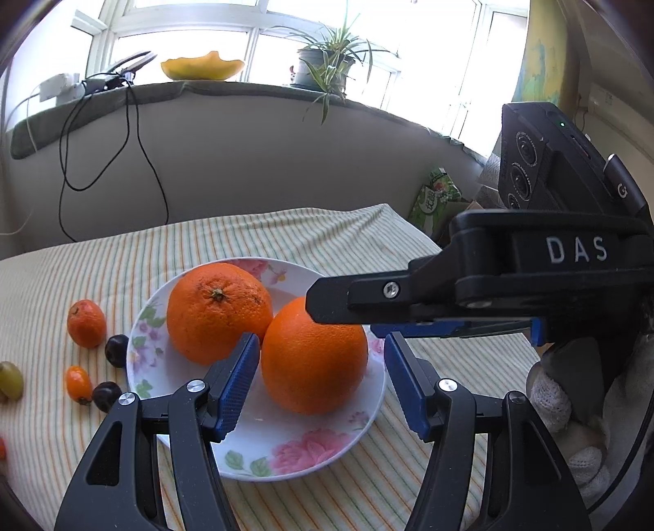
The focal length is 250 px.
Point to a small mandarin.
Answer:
(86, 323)

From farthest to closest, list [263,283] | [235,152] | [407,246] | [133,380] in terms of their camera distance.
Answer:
[235,152] → [407,246] → [263,283] → [133,380]

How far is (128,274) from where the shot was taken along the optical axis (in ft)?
0.671

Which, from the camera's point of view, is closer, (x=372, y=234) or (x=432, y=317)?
(x=432, y=317)

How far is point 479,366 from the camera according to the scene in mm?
210

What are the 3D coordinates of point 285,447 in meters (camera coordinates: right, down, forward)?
(-0.020, 0.096, 0.113)

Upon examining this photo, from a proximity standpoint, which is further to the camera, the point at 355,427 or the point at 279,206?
the point at 279,206

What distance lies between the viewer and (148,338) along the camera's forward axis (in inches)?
5.40

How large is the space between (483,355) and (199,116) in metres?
0.571

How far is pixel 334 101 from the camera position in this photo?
1.521ft

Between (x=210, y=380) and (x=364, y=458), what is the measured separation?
0.399 ft

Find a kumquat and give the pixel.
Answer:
(79, 383)

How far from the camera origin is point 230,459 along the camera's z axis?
0.096m

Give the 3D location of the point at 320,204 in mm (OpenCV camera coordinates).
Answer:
(-4, -175, 638)

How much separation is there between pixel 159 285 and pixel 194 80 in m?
0.411

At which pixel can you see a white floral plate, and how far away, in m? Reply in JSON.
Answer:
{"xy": [286, 454], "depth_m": 0.108}

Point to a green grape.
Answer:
(10,379)

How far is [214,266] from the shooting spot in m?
0.158

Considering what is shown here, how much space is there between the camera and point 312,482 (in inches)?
4.48

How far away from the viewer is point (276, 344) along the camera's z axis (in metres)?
0.126

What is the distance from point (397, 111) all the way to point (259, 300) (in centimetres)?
168.8
